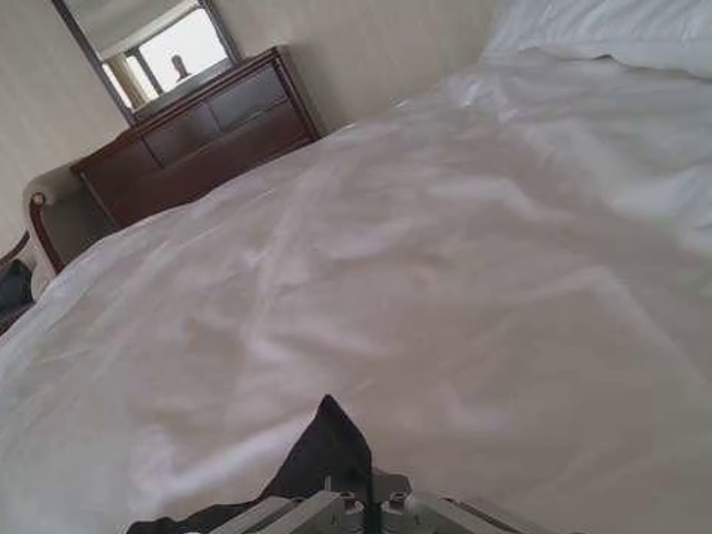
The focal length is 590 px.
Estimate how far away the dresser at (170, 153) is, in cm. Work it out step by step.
Actual span ≈ 114.1 cm
Edges: (91, 193), (300, 90)
Apparent span = √((300 - 91)² + (193 - 90)²) = 233 px
Distance from the camera = focal length · actual span / apparent span = 590 · 114.1 / 233 = 288.9 cm
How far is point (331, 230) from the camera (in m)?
0.599
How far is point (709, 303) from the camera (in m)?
0.267
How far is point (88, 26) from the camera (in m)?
2.909
